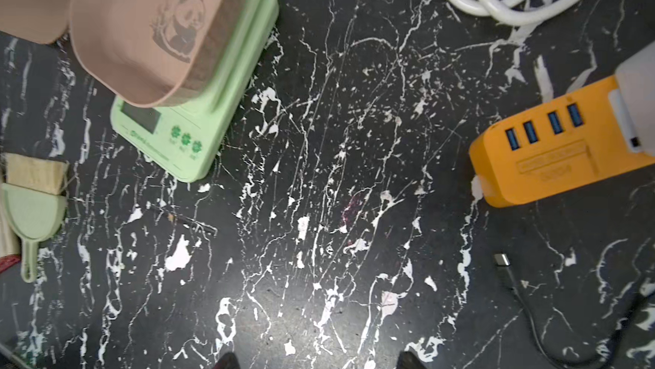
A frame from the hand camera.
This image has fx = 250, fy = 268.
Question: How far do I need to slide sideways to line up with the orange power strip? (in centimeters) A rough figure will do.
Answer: 14 cm right

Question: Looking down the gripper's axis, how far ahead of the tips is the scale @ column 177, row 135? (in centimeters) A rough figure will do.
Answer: 19 cm

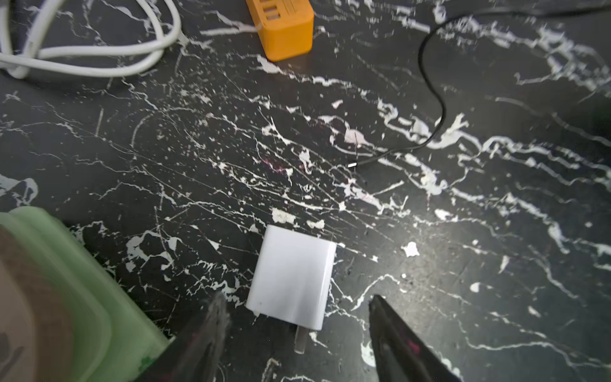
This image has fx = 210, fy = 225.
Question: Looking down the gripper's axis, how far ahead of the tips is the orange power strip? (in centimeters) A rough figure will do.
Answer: 17 cm

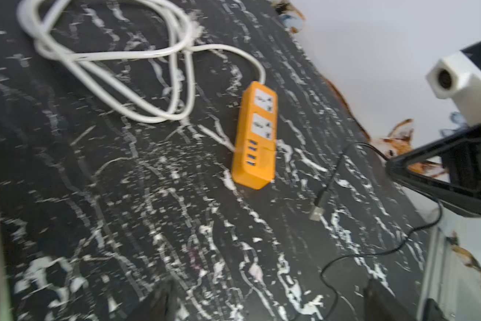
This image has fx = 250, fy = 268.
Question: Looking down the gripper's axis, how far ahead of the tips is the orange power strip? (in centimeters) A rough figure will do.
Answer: 25 cm

